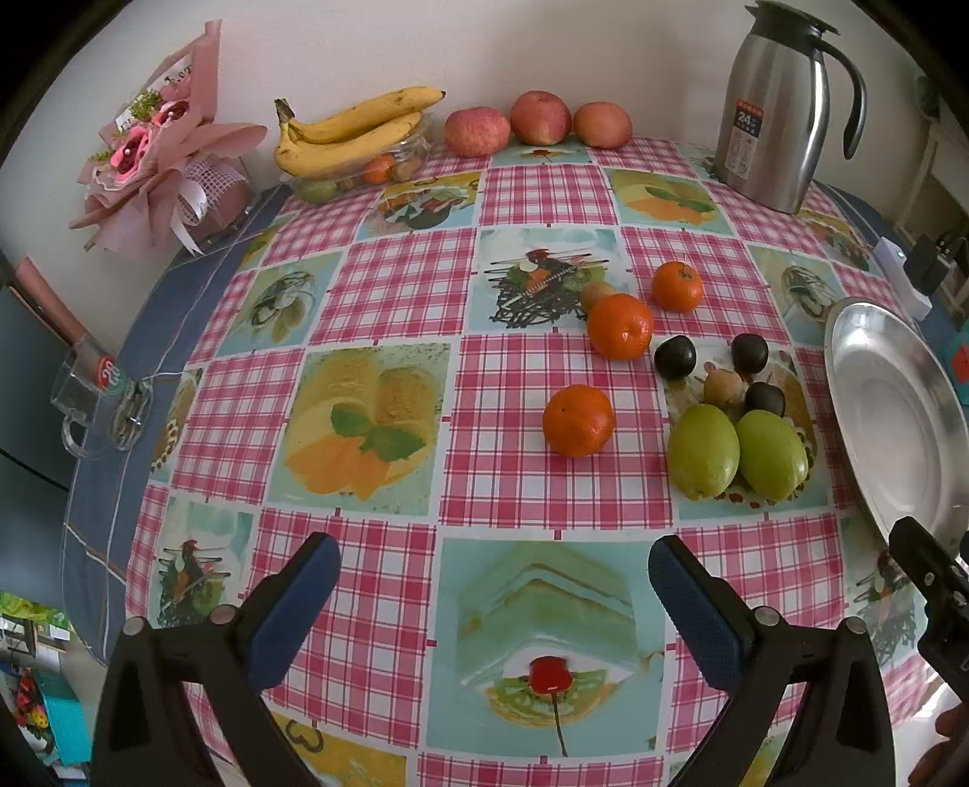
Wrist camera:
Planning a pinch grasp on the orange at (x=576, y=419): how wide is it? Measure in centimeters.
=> 3.6
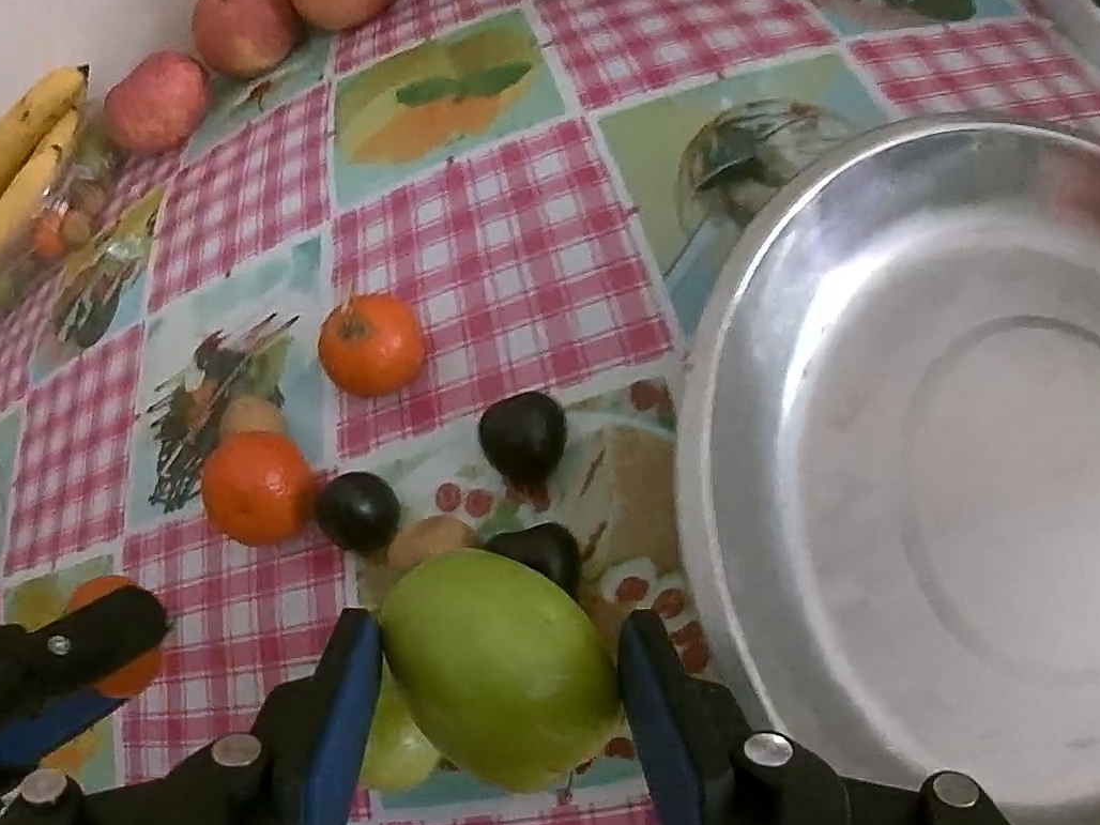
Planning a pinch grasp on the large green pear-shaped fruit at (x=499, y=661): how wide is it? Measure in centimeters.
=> 3.7
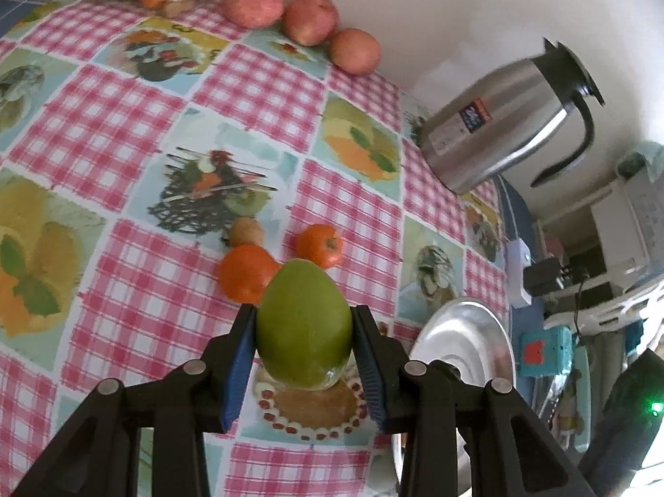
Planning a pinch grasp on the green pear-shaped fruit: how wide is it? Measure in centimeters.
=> 3.4
